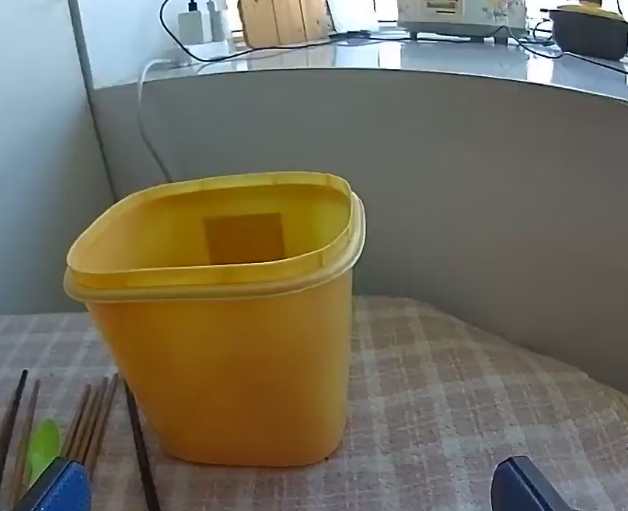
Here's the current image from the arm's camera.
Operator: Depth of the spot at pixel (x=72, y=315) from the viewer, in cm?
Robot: 41.4cm
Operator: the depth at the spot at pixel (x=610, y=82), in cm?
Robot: 36.2cm
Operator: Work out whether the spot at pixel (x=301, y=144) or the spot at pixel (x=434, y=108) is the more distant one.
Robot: the spot at pixel (x=301, y=144)
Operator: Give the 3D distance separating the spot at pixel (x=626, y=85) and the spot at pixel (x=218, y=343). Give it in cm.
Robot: 42.7cm
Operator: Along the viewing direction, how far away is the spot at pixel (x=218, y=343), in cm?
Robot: 20.0cm
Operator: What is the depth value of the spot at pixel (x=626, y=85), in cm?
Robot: 36.3cm
